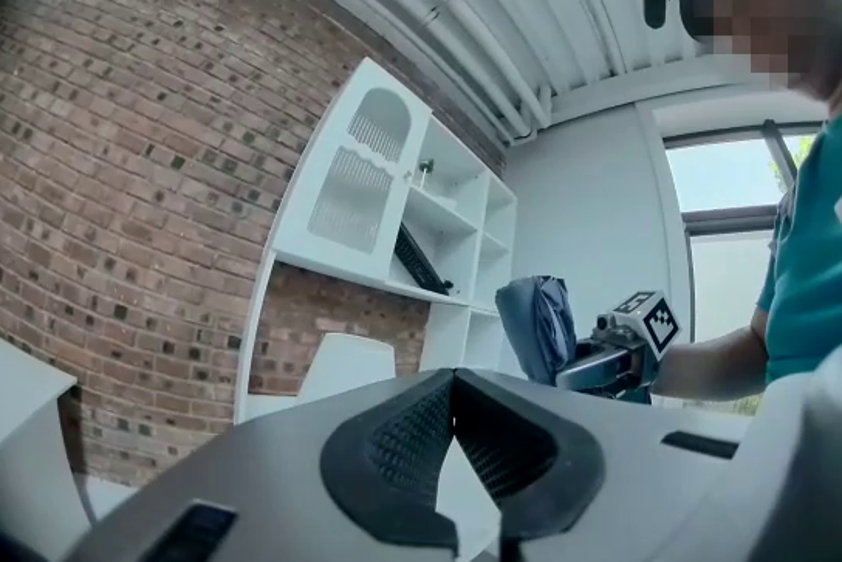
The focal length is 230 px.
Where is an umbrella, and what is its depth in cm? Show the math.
Location: (539, 325)
Endpoints: (507, 337), (573, 323)
Size in the image = sqrt((573 - 507)^2 + (337 - 323)^2) = 67 px
Real size: about 7.4 cm
Distance from the camera = focal length * real size / size in the image = 230 * 7.4 / 67 = 25.4 cm
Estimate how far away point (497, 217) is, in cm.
129.0
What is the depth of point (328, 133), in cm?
51.2
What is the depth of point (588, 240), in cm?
124.0
